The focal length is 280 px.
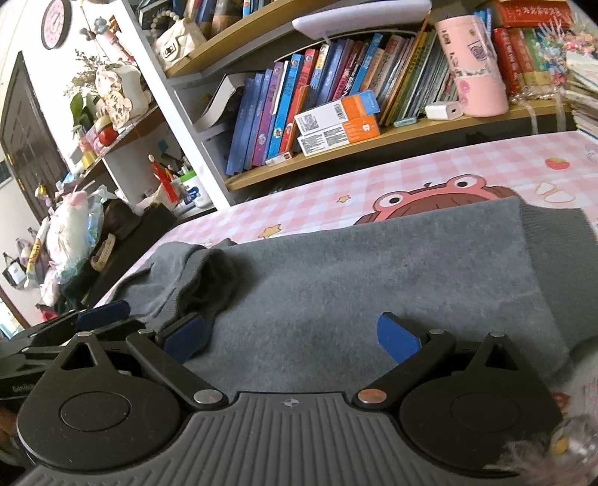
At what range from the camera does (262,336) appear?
196 mm

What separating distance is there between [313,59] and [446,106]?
257 millimetres

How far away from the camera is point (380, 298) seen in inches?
6.72

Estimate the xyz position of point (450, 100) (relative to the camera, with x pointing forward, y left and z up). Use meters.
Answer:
(0.386, -0.291, 0.266)

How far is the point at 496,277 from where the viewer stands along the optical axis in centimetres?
12.6

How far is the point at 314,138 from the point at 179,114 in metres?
0.28

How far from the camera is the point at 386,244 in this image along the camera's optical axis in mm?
199

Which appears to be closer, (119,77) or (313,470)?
(313,470)

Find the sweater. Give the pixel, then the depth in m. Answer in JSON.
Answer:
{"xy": [374, 269], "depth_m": 0.191}

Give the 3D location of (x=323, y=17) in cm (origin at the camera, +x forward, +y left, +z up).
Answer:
(29.9, -5.1, 33.6)

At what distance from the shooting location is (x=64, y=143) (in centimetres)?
107.5

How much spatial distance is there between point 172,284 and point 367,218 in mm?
221

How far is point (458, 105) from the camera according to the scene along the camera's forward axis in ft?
1.16

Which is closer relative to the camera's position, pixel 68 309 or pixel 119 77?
pixel 119 77

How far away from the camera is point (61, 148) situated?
1.13 meters

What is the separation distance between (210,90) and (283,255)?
59.7 cm

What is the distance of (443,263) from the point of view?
0.16m

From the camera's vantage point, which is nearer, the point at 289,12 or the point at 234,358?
the point at 234,358
